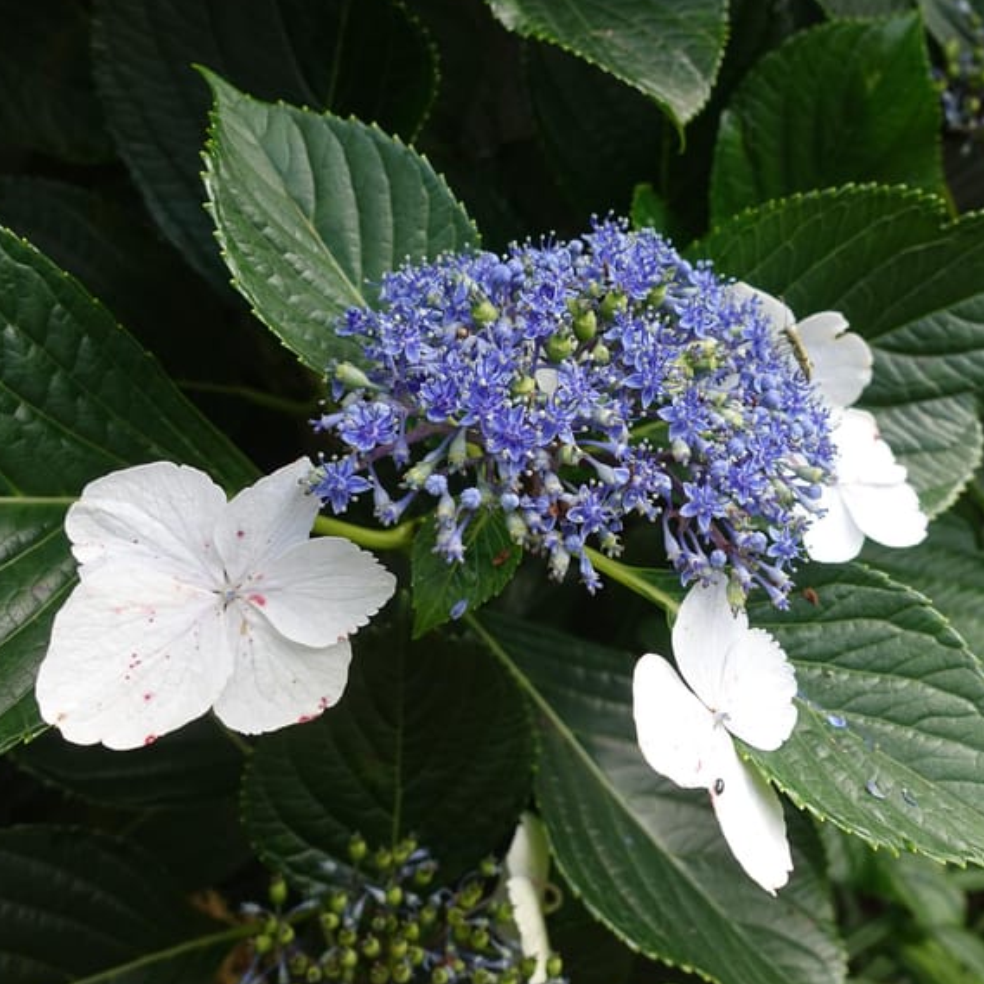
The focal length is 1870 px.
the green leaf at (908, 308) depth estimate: 329 millimeters.
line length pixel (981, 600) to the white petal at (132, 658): 174 millimeters.
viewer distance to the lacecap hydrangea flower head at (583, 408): 258 millimeters.
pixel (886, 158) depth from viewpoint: 360 millimeters.
